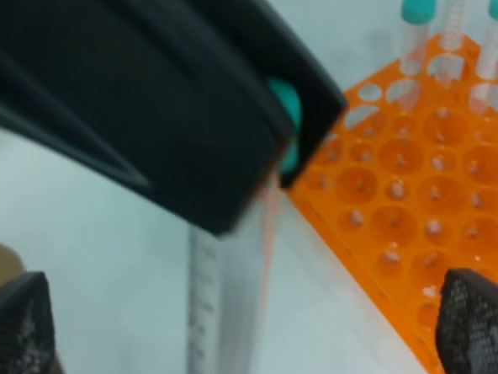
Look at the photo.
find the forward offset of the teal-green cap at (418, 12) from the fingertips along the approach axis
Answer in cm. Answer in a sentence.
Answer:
In the gripper's forward direction, the gap from the tips to the teal-green cap at (418, 12) measures 23.9 centimeters.
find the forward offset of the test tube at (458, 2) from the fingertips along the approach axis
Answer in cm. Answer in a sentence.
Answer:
In the gripper's forward direction, the gap from the tips to the test tube at (458, 2) measures 26.5 centimeters.
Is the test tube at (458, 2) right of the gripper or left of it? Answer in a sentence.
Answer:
Relative to the gripper, the test tube at (458, 2) is on the right.
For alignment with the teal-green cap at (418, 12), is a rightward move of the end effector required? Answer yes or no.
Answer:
yes
